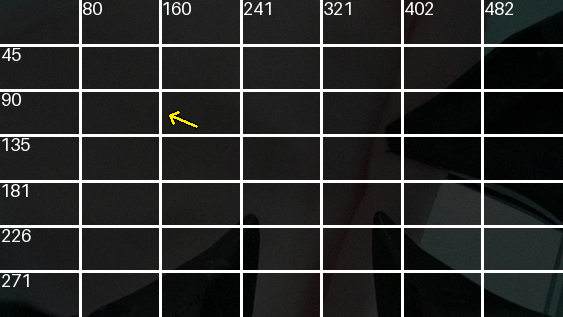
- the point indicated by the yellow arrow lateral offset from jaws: 50 millimeters to the left
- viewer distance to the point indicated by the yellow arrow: 163 millimeters
